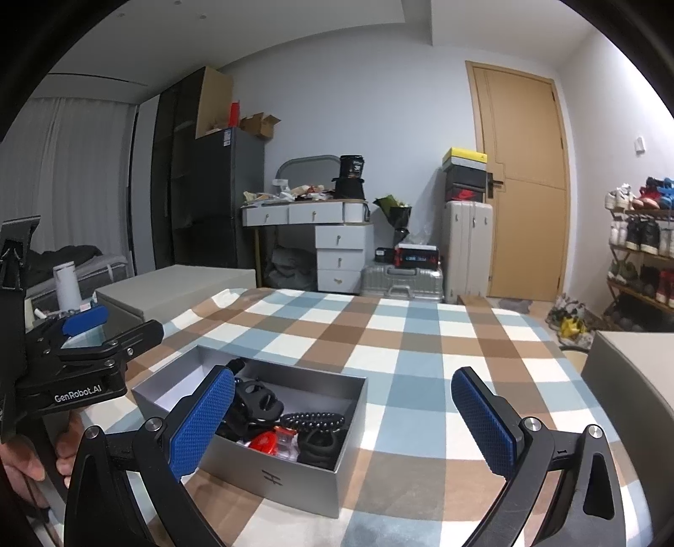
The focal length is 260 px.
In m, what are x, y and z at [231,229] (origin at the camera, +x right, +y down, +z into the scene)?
(-0.879, -0.495, 1.850)

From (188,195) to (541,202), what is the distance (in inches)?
122.61

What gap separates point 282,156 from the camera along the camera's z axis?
2073 millimetres

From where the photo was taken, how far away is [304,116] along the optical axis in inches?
75.46

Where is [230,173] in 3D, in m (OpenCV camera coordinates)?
(-0.886, -0.925, 1.720)

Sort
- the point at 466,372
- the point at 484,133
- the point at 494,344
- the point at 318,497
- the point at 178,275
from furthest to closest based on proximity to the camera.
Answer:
the point at 484,133 → the point at 178,275 → the point at 494,344 → the point at 318,497 → the point at 466,372

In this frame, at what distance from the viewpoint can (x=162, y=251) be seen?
7.359 feet

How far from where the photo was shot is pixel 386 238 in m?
1.999

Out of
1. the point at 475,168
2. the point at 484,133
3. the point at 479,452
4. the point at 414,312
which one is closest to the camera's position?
the point at 479,452

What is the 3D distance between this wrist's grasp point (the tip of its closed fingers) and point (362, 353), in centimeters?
23.3

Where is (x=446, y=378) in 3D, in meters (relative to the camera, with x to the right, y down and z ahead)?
(0.124, 0.105, 0.287)

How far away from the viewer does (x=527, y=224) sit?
1.704 m

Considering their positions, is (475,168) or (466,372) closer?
(466,372)

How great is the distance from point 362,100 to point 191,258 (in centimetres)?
206.0

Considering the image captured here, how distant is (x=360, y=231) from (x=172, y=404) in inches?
61.63

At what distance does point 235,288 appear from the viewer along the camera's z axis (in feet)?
1.999

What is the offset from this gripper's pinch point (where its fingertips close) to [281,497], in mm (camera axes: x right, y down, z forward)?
(-44, 103, 2)

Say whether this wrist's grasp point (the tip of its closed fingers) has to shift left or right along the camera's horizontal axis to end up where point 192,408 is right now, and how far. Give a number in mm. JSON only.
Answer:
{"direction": "left", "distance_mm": 53}

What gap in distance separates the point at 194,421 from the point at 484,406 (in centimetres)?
10.0

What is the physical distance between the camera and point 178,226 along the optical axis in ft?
6.867

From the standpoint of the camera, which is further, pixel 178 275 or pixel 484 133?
pixel 484 133

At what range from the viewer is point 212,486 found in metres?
0.140

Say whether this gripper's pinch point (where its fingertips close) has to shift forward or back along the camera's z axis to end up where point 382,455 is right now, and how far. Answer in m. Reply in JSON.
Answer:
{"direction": "forward", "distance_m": 0.056}

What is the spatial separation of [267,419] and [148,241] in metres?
3.033

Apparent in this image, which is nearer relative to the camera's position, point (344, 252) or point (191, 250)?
point (344, 252)

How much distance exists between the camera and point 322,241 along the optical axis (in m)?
1.726

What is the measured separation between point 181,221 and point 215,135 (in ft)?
2.903
